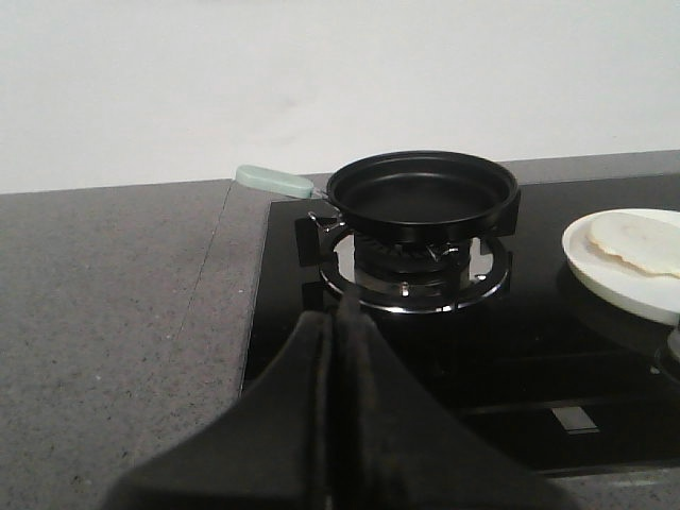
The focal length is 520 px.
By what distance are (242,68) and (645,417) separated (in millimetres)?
568

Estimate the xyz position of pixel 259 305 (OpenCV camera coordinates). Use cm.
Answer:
(-7.2, 6.5, 45.9)

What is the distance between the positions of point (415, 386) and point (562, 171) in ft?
2.279

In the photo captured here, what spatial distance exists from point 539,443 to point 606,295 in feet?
0.553

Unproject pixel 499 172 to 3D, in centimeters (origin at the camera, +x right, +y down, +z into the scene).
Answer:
(14.5, -5.4, 47.7)

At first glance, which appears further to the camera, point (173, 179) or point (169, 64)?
point (173, 179)

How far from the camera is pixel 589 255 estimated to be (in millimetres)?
473

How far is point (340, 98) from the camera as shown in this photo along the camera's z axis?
2.289 ft

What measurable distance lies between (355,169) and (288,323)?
0.172 m

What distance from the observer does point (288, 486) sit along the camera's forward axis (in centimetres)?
5.5

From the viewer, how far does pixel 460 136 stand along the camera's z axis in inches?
28.98

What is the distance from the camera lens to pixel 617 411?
33.3 centimetres

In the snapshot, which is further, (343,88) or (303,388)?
(343,88)

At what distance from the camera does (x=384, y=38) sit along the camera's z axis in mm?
664

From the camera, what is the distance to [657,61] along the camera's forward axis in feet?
2.305

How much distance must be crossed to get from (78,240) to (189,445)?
59.5cm

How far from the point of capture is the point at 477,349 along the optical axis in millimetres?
392

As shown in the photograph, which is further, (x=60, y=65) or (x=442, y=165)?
(x=60, y=65)

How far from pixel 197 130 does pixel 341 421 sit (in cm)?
66.5

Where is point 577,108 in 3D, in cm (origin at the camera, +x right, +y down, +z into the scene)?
(32.8, -17.0, 72.9)

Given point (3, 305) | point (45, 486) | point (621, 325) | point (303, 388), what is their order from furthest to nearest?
point (3, 305) → point (621, 325) → point (45, 486) → point (303, 388)

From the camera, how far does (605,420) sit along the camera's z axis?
328mm

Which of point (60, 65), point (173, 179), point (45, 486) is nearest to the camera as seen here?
point (45, 486)
